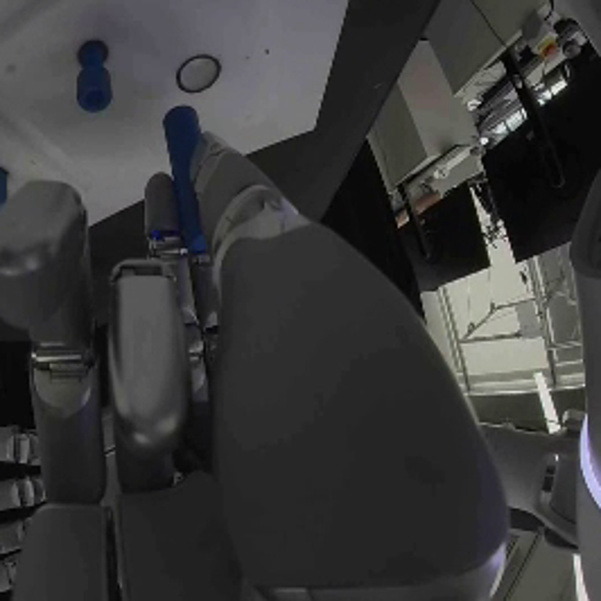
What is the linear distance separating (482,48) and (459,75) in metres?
0.117

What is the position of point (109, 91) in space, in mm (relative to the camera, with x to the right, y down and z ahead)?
(-69, -61, 86)

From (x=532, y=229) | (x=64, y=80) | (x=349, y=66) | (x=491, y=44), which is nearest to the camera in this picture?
(x=64, y=80)

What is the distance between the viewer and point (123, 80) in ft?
0.344

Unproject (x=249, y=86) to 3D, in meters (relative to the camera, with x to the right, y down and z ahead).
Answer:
(-0.028, -0.099, 0.156)

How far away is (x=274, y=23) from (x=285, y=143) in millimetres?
127

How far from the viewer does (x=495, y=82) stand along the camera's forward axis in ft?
2.845

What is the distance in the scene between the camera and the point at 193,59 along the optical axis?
0.377 feet

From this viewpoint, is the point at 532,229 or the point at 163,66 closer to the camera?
the point at 163,66

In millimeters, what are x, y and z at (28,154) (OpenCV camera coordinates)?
(-137, -58, 107)

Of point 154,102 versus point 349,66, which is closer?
point 154,102

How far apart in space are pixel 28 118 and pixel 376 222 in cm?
151.9

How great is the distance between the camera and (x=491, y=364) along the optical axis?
3364 mm

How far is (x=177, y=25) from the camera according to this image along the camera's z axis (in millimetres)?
95

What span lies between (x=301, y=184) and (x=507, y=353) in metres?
3.777

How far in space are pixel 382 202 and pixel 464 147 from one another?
0.493 metres

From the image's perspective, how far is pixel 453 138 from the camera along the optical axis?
1.317 metres

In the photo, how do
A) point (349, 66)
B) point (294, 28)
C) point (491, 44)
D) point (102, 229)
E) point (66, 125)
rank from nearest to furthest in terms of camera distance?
point (66, 125) → point (294, 28) → point (349, 66) → point (102, 229) → point (491, 44)

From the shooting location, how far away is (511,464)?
1.176 ft

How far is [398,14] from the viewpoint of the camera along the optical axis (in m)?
0.150

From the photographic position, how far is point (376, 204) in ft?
4.919

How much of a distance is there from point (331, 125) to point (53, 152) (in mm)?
217

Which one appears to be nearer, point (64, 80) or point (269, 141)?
point (64, 80)
